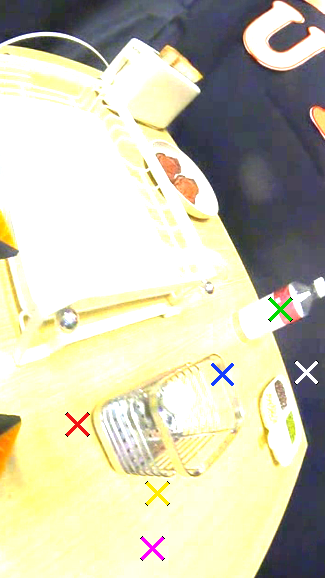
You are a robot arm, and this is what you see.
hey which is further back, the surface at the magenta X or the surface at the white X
The farther one is the surface at the white X.

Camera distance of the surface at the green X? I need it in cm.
Approximately 42.7 centimeters.

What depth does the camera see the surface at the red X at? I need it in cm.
Estimated at 19.6 centimeters.

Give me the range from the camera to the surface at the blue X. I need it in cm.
Roughly 23.5 centimeters from the viewpoint.

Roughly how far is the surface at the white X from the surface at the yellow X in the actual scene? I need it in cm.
That's roughly 56.5 centimeters.

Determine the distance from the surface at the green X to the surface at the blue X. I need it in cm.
Around 24.6 centimeters, point to point.

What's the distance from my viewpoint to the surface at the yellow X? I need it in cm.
The depth is 22.2 centimeters.

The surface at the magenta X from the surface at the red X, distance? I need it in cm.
My estimate is 13.5 centimeters.

